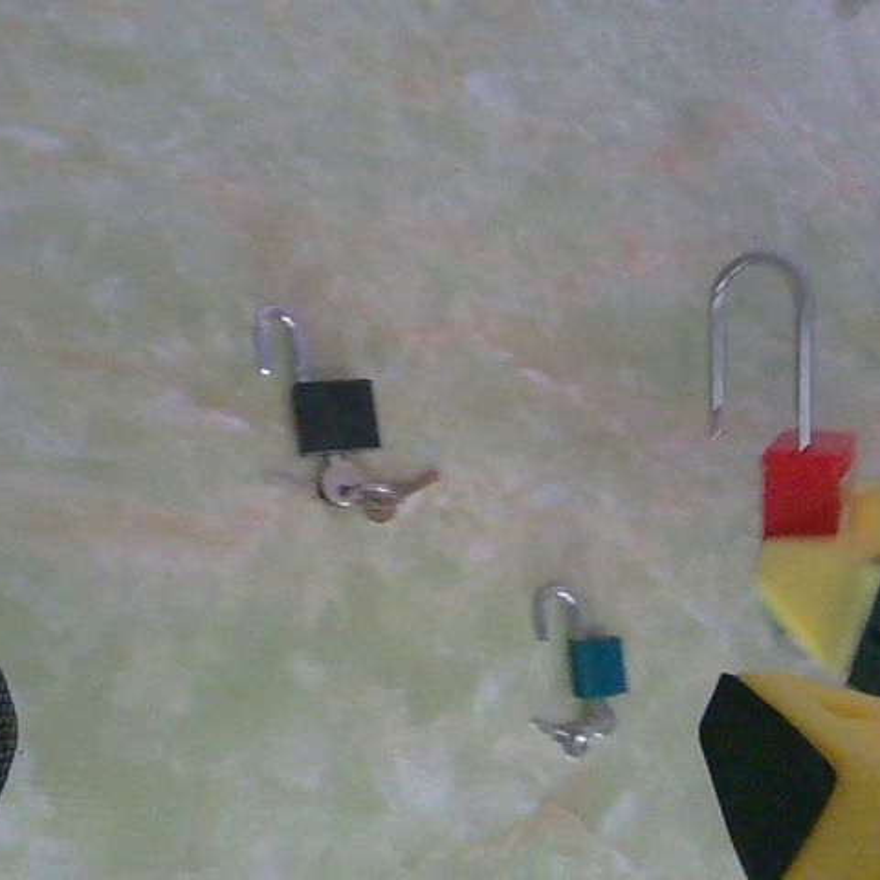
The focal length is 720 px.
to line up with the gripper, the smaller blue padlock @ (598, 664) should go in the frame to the left.
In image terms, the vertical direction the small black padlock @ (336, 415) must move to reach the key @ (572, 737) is down.
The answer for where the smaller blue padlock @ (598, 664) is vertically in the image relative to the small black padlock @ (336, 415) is down.
